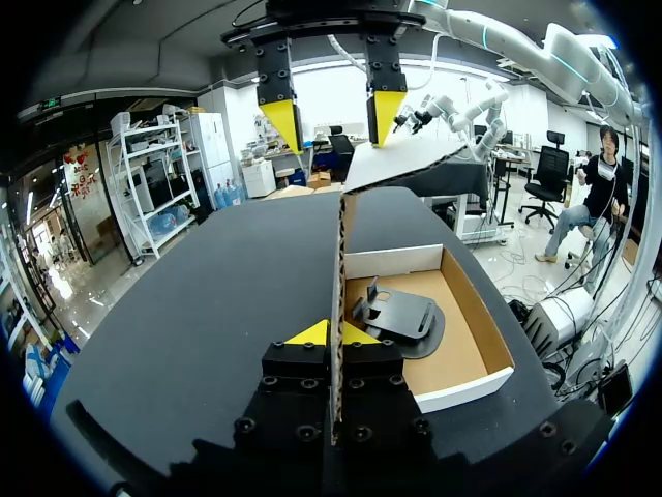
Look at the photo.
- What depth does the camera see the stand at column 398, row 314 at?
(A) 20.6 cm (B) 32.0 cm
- A
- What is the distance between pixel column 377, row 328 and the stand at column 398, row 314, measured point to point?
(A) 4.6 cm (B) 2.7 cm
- B
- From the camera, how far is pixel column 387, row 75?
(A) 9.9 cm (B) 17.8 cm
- A
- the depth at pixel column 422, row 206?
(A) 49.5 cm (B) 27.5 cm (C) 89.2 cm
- A
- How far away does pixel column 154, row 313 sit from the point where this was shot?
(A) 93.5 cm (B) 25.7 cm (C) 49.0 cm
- B
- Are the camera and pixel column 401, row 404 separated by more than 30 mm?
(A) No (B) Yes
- B
